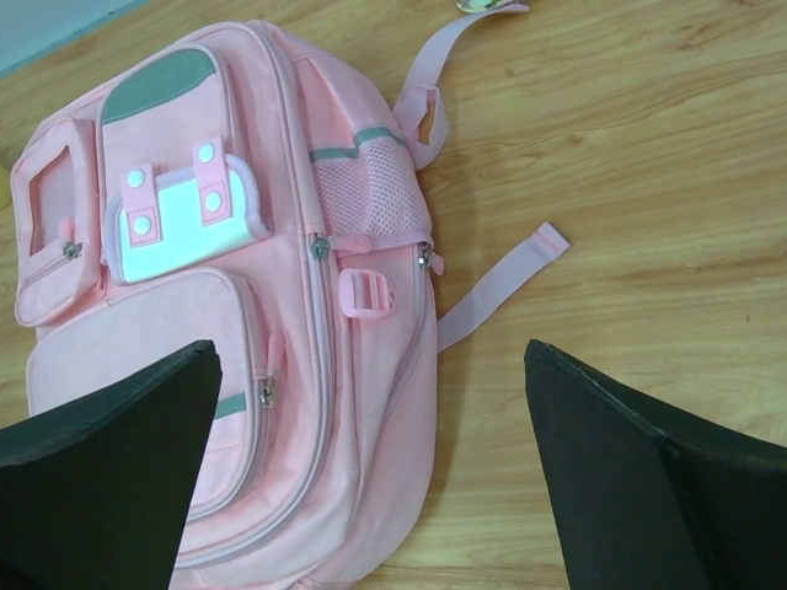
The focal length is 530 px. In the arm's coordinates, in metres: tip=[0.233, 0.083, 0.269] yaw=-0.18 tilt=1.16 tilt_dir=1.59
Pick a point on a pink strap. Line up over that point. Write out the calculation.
Pink strap: at (544, 246)
Where the gripper would land: (517, 394)
Offset right in the picture ≈ 0.027 m
Offset up in the picture ≈ 0.108 m
Picture right, in the arm's axes = (cos(yaw), sin(yaw)) = (cos(-0.18), sin(-0.18)) = (0.984, -0.179)
Picture up, in the arm's axes = (-sin(yaw), cos(yaw)) = (0.179, 0.984)
Move = offset right × picture right + offset up × picture up = 0.027 × (0.984, -0.179) + 0.108 × (0.179, 0.984) = (0.046, 0.101) m
New position = tip + move = (0.233, 0.083) + (0.046, 0.101) = (0.279, 0.184) m
Distance to move = √(0.046² + 0.101²) = 0.111 m
Lined up before the move (within 0.02 m)? 0.111 ≥ 0.02, so no
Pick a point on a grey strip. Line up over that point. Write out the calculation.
Grey strip: at (378, 132)
Where the gripper would land: (517, 394)
Offset right in the picture ≈ -0.071 m
Offset up in the picture ≈ 0.182 m
Picture right, in the arm's axes = (cos(yaw), sin(yaw)) = (cos(-0.18), sin(-0.18)) = (0.984, -0.179)
Picture up, in the arm's axes = (-sin(yaw), cos(yaw)) = (0.179, 0.984)
Move = offset right × picture right + offset up × picture up = -0.071 × (0.984, -0.179) + 0.182 × (0.179, 0.984) = (-0.037, 0.192) m
New position = tip + move = (0.233, 0.083) + (-0.037, 0.192) = (0.196, 0.275) m
Distance to move = √((-0.037)² + 0.192²) = 0.196 m
Lined up before the move (within 0.02 m)? 0.196 ≥ 0.02, so no
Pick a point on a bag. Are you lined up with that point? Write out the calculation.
Bag: at (221, 215)
Where the gripper would land: (517, 394)
Offset right in the picture ≈ -0.151 m
Offset up in the picture ≈ 0.109 m
Picture right, in the arm's axes = (cos(yaw), sin(yaw)) = (cos(-0.18), sin(-0.18)) = (0.984, -0.179)
Picture up, in the arm's axes = (-sin(yaw), cos(yaw)) = (0.179, 0.984)
Move = offset right × picture right + offset up × picture up = -0.151 × (0.984, -0.179) + 0.109 × (0.179, 0.984) = (-0.129, 0.134) m
New position = tip + move = (0.233, 0.083) + (-0.129, 0.134) = (0.104, 0.217) m
Distance to move = √((-0.129)² + 0.134²) = 0.186 m
Lined up (within 0.02 m)? 0.186 ≥ 0.02, so no
